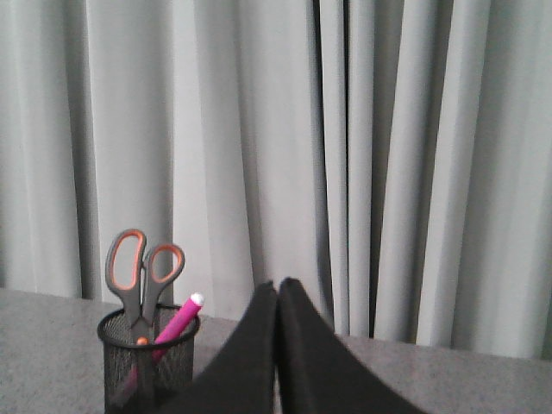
Prompt: Of point (524, 330) and the bin seen at (147, 366), which has the smaller depth? Answer in a sentence.
Response: The bin seen at (147, 366) is in front.

Prompt: Of point (427, 367) and point (72, 119), which has the smaller depth? Answer in a sentence.
Response: Point (427, 367) is in front.

Prompt: Of point (469, 328) and point (475, 28), which has the smaller depth? Answer in a sentence.
Response: Point (475, 28) is in front.

Prompt: Estimate the distance from the camera to point (38, 103). I need it in inches. Roughly is fine. Tell me briefly.
Response: Depth: 24 in.

Prompt: How far from the camera would you say point (45, 195) is (inches)? Roughly is fine. Answer in a sentence.
Response: It's 25 in away.

